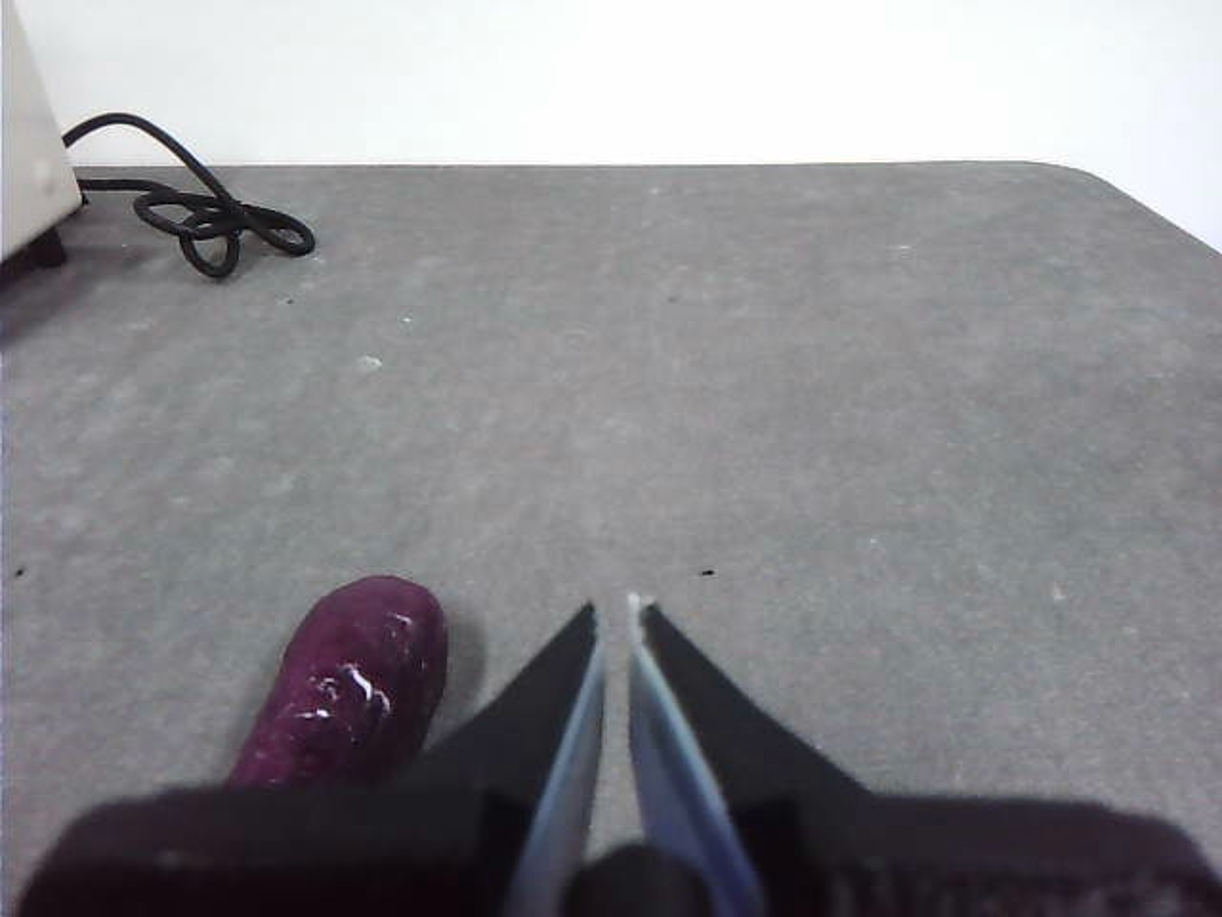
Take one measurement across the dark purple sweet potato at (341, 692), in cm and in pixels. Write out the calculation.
Actual span ≈ 4.2 cm
Edges: (280, 665), (425, 729)
Apparent span = √((425 − 280)² + (729 − 665)²) = 158 px
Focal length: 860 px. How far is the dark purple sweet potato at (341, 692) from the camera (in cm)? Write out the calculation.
Distance = focal length × actual span / apparent span = 860 × 4.2 / 158 = 22.9 cm
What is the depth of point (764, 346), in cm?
46.9
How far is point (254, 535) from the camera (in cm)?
33.5
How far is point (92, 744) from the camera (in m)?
0.255
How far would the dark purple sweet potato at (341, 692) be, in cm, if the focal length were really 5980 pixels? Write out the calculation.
Distance = focal length × actual span / apparent span = 5980 × 4.2 / 158 = 159.0 cm
